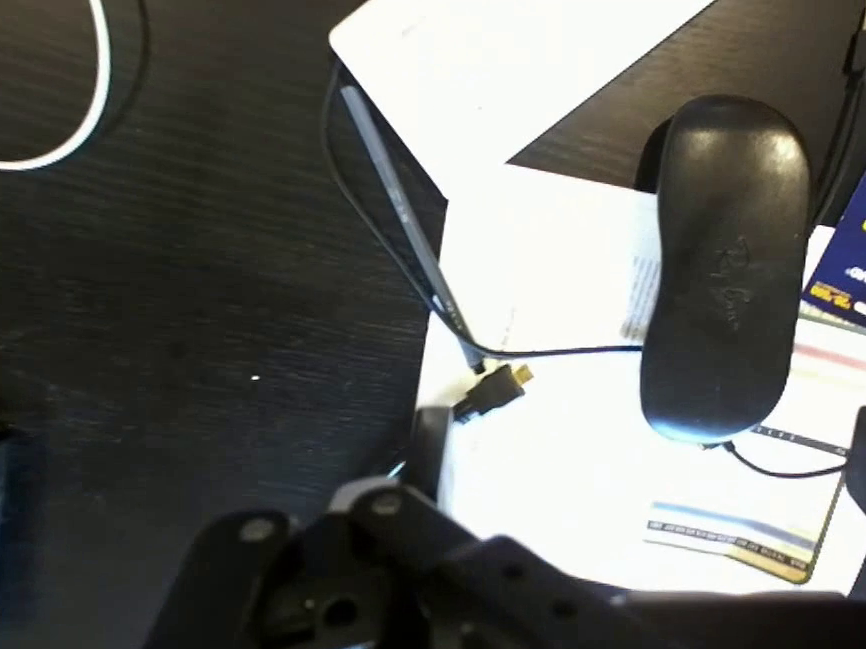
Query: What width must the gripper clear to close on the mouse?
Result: 6.4 centimetres
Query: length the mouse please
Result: 16.5 centimetres
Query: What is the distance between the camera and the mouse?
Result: 33.5 centimetres
